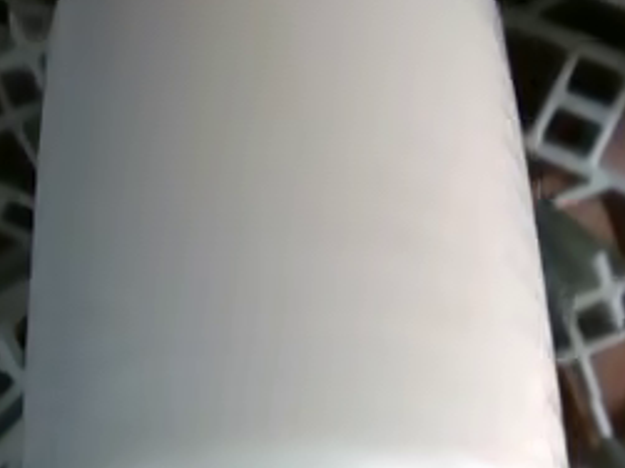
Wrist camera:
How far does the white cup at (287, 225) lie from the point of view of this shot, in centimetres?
I'd estimate 8.7 cm.
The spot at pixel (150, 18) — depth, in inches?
The camera is 4.0 in from the spot at pixel (150, 18).
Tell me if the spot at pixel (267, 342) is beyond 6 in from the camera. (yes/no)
no
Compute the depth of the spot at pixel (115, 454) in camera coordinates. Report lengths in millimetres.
It's roughly 79 mm from the lens.
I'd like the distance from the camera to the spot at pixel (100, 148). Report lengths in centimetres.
I'd estimate 9.6 cm.
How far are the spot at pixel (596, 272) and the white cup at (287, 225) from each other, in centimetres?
About 7.7 cm apart.
